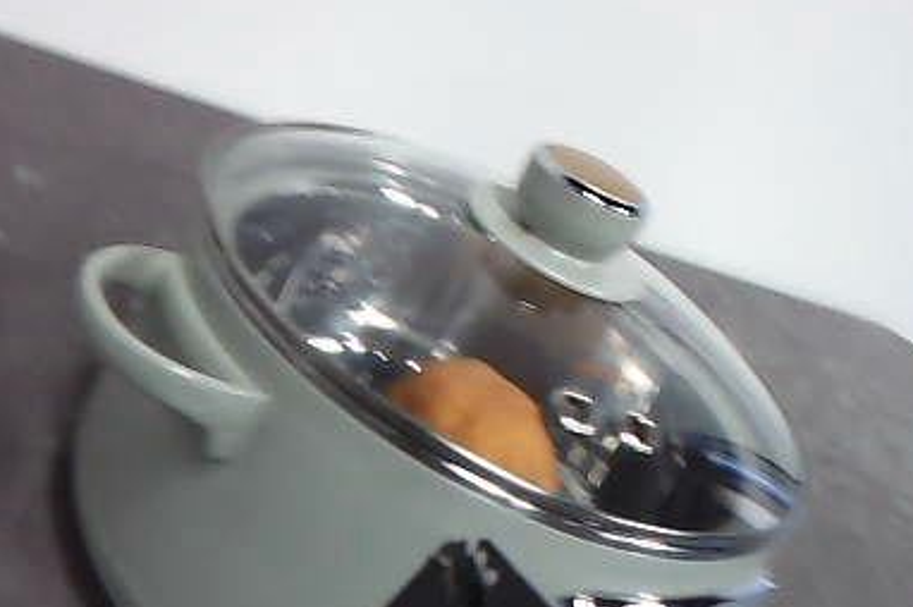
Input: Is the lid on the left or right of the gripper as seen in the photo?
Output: right
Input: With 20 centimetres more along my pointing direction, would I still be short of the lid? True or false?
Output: true
